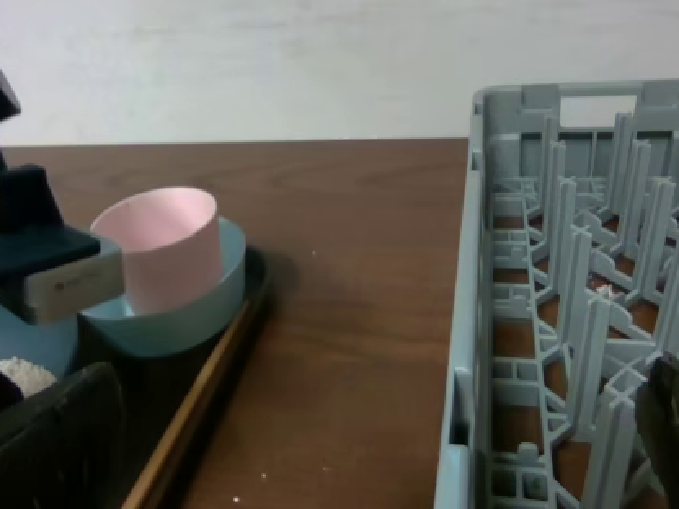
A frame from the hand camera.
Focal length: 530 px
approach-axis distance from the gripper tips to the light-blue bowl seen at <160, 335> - 189 mm
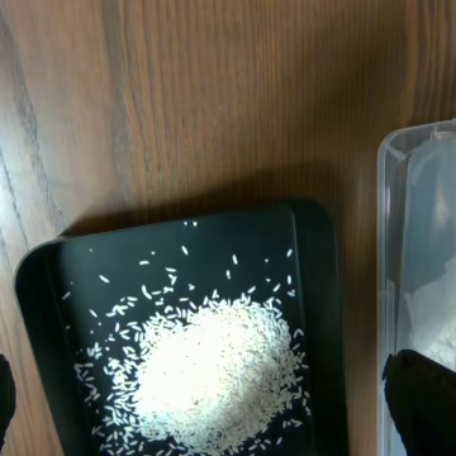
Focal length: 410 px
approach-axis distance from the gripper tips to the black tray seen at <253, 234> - 179 mm
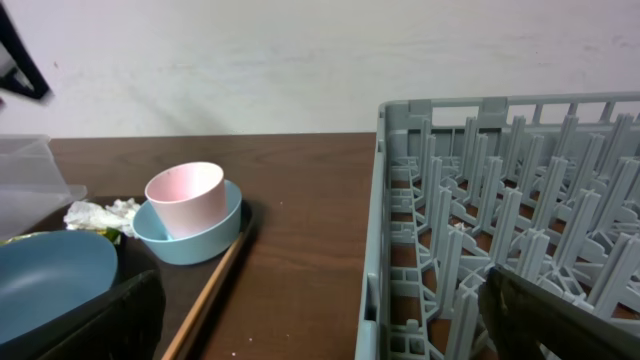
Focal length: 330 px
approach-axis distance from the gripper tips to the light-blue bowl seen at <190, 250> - 190 mm
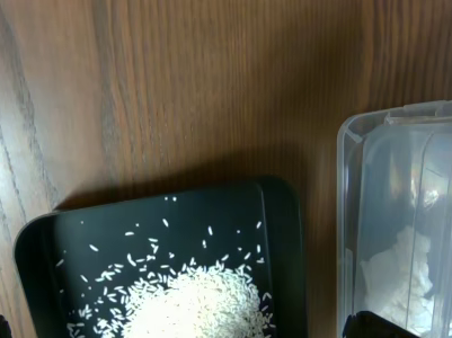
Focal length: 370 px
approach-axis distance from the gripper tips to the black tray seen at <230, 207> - 180 mm
